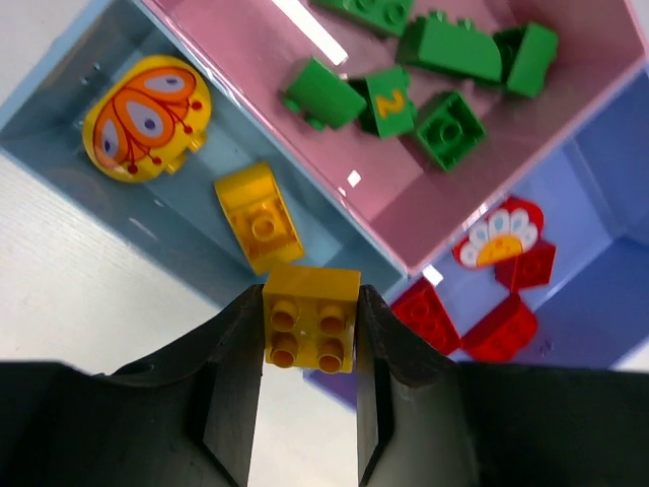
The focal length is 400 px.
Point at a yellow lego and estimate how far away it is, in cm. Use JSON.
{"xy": [309, 301], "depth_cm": 13.0}
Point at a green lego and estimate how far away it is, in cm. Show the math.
Pixel: (449, 129)
Endpoints: (426, 104), (468, 151)
Size in the image = √((468 − 426)² + (151 − 104)²) = 63 px
True size ≈ 3.5 cm
Depth = focal length × true size ÷ size in the image = 400 × 3.5 ÷ 63 = 22.2 cm
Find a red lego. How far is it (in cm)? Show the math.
Pixel: (508, 329)
Endpoints: (486, 316), (517, 351)
Size in the image = √((517 − 486)² + (351 − 316)²) = 47 px
True size ≈ 3.5 cm
Depth = focal length × true size ÷ size in the image = 400 × 3.5 ÷ 47 = 29.8 cm
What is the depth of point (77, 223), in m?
0.219
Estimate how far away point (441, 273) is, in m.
0.283
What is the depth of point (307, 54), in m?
0.209
